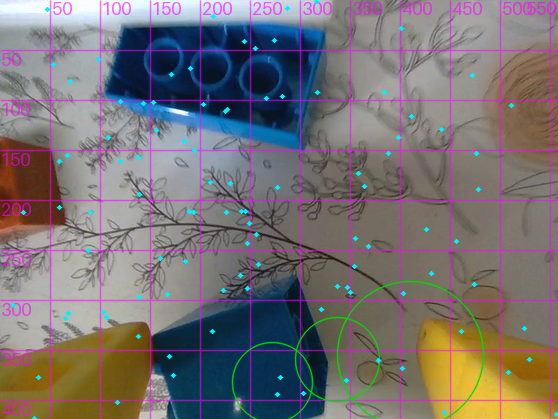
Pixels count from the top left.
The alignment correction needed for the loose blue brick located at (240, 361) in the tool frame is 0.012 meters left and 0.001 meters down.
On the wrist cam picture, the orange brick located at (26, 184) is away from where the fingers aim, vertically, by 0.030 meters up.
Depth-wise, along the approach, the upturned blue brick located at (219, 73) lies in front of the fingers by 0.047 meters.
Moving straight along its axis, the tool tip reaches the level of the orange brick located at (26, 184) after 0.042 meters.
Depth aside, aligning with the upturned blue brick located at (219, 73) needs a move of 0.021 meters left and 0.065 meters up.
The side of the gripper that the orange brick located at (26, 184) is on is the left.
